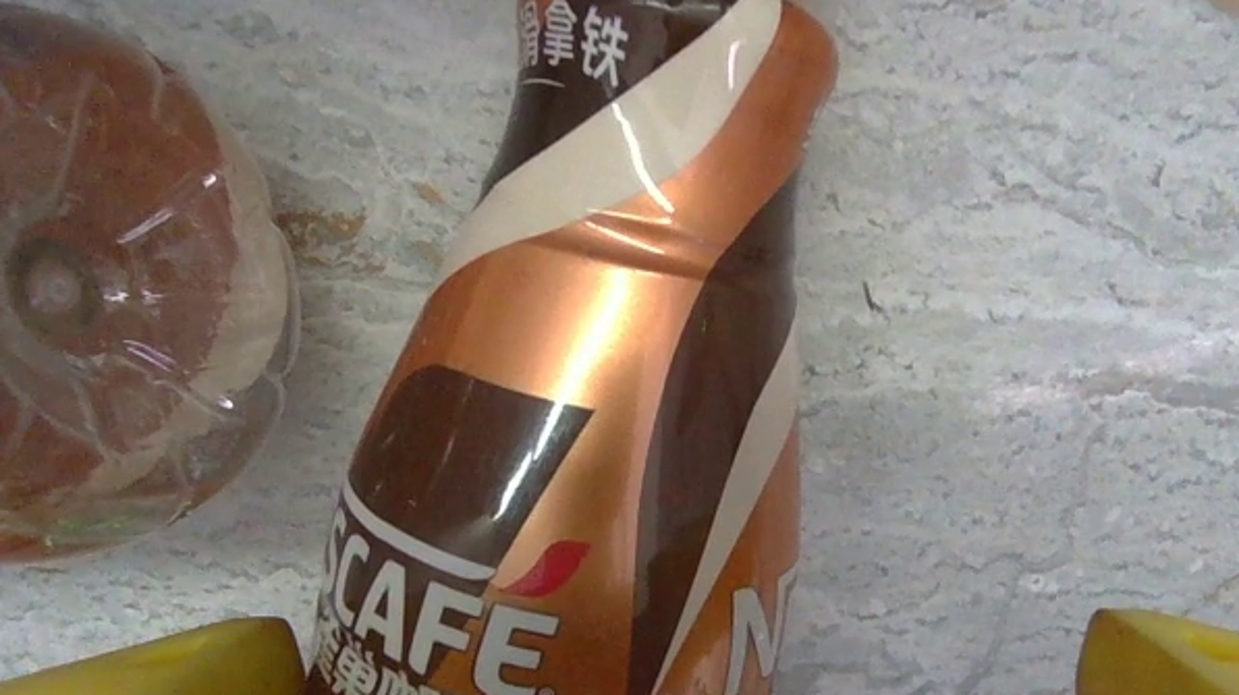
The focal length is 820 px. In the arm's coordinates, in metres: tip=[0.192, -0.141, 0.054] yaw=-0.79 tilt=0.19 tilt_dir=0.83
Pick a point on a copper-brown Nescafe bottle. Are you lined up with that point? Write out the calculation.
Copper-brown Nescafe bottle: pixel (565, 540)
Spot straight below the gripper: (685, 660)
Offset right in the image ≈ -0.011 m
Offset up in the image ≈ 0.022 m
Image right, in the arm's axes = (cos(yaw), sin(yaw)) = (cos(-0.79), sin(-0.79)) = (0.704, -0.710)
Image up, in the arm's axes = (-sin(yaw), cos(yaw)) = (0.710, 0.704)
Move = offset right × image right + offset up × image up = -0.011 × (0.704, -0.710) + 0.022 × (0.710, 0.704) = (0.008, 0.023) m
New position = tip + move = (0.192, -0.141) + (0.008, 0.023) = (0.200, -0.118) m
Length of the move = √(0.008² + 0.023²) = 0.024 m
Lined up (within 0.02 m)? 0.024 ≥ 0.02, so no
